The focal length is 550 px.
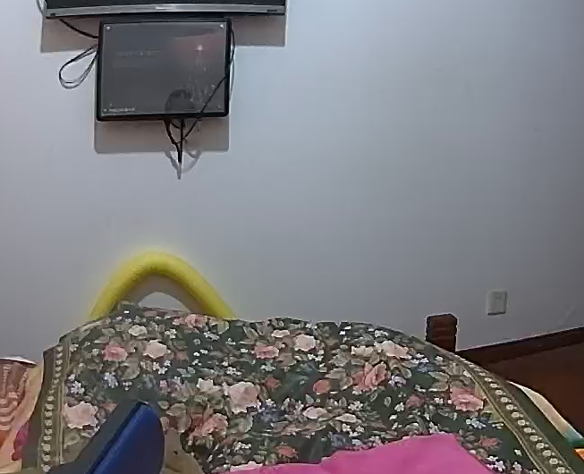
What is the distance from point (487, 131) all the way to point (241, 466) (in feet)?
5.376

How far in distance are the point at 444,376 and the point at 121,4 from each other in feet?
4.330

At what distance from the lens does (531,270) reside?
2060mm

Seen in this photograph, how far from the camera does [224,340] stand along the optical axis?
96.9 centimetres

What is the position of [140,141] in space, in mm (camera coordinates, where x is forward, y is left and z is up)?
(1607, 463, 284)

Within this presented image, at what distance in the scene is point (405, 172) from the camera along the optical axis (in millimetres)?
1832

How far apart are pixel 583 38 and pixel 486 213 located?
85.7 cm

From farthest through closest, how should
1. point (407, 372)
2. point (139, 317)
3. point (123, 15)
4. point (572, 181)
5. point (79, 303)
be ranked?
point (572, 181), point (79, 303), point (123, 15), point (139, 317), point (407, 372)

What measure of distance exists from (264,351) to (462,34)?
1.392 meters

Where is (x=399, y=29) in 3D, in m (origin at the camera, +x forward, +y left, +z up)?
(1.724, -0.340, 0.699)

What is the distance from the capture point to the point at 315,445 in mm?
615

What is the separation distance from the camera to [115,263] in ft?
5.423

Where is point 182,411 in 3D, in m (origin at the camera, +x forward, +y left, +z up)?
(0.786, 0.170, -0.258)

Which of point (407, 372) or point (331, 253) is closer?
point (407, 372)

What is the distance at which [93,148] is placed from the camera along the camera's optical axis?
1576mm

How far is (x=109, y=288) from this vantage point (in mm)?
1635

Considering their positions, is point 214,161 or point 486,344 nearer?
point 214,161

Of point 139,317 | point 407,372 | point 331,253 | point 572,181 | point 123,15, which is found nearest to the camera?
point 407,372

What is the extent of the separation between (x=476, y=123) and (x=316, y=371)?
1332 mm

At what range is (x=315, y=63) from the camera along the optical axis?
5.535 ft

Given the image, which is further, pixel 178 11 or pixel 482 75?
pixel 482 75

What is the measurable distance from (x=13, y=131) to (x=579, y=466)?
5.369ft

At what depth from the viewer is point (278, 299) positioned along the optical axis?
5.929 ft
